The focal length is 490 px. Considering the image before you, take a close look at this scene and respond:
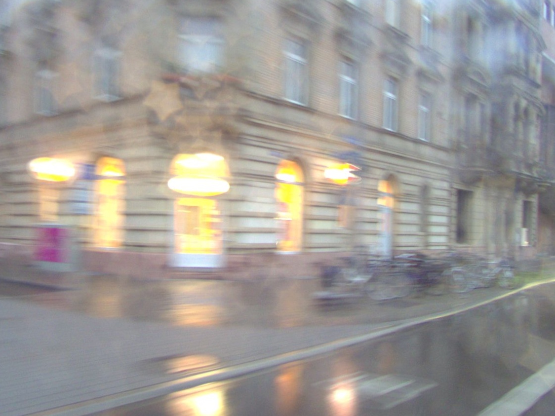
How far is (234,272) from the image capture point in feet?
45.5

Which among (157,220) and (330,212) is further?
(330,212)

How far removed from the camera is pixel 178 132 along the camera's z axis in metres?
13.8

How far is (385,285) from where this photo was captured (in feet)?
38.1

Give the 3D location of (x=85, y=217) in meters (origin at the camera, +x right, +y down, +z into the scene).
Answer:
(-6.29, 0.29, 15.41)

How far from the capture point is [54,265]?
15212mm

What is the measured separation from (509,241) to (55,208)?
23.6 m

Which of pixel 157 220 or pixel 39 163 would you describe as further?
pixel 39 163

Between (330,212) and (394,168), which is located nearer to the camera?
(330,212)

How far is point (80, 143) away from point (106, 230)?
2.91 m

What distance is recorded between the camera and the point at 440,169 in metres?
23.4

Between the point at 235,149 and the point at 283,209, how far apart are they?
3077mm

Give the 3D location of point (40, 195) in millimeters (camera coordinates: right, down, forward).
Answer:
(-8811, -490, 17224)

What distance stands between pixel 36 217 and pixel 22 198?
110 cm

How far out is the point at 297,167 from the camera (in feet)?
54.7

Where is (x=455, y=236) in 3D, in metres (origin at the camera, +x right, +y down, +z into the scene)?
(8.16, 1.31, 24.40)

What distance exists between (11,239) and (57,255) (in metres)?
4.25

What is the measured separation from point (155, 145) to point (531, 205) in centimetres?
2734

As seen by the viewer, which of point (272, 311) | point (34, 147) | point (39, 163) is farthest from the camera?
point (34, 147)

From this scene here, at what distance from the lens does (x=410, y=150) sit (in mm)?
21278

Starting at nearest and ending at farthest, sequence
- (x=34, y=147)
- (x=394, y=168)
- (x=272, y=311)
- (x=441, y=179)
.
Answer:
(x=272, y=311) → (x=34, y=147) → (x=394, y=168) → (x=441, y=179)

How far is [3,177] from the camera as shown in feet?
61.9

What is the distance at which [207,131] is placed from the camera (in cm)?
1395
